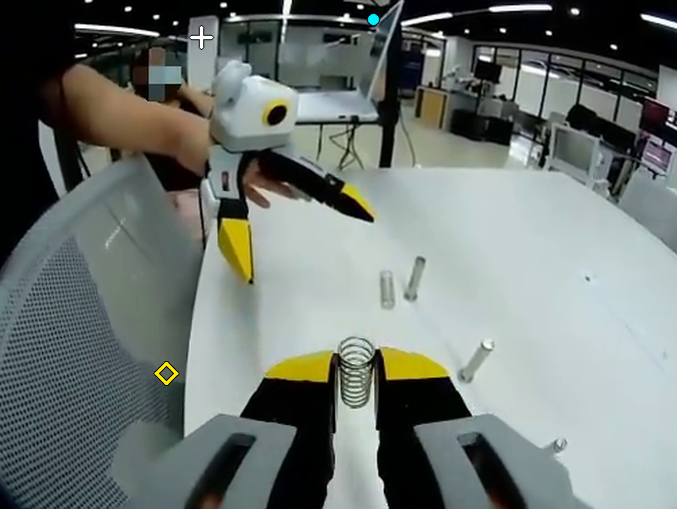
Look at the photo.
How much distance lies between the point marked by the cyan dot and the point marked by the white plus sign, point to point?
Approx. 3.56 m

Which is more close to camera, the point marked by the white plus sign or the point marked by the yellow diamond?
The point marked by the yellow diamond

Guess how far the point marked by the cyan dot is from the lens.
Approx. 4.31 m

